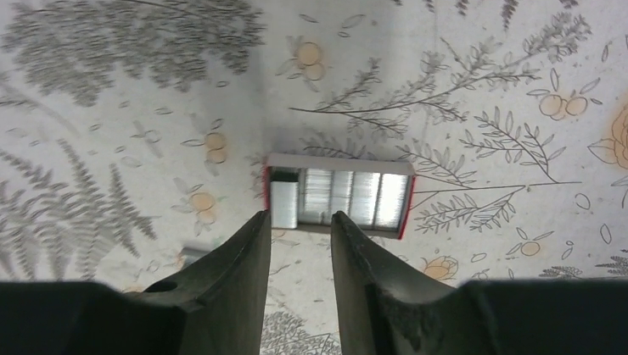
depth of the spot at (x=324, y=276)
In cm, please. 21.2
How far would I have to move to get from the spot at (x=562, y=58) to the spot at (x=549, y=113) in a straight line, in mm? 23
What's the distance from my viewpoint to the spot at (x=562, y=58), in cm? 14.9
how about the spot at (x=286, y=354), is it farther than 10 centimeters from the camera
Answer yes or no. yes
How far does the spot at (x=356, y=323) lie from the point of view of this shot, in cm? 8.2
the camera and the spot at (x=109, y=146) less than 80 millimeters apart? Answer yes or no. no
